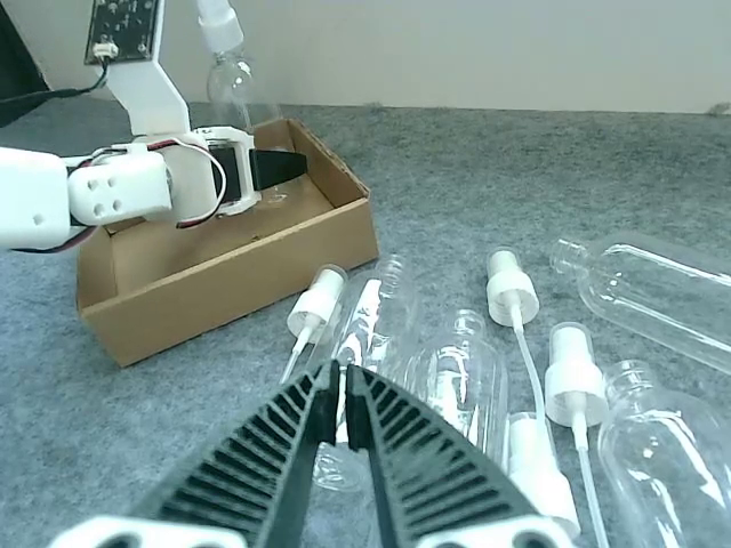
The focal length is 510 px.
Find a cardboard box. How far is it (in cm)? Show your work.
Pixel: (158, 284)
Endpoints: (78, 298), (355, 177)
Size in pixels = sqrt((355 - 78)**2 + (298 - 177)**2) = 302 px
Physical size ~ 15.7 cm
Depth = focal length * physical size / size in pixels = 510 * 15.7 / 302 = 26.5 cm
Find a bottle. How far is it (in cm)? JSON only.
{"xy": [664, 442], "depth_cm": 19.4}
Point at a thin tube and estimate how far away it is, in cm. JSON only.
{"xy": [587, 476], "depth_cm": 18.8}
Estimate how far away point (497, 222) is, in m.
0.313
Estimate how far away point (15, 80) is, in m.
0.613
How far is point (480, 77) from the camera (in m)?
0.418
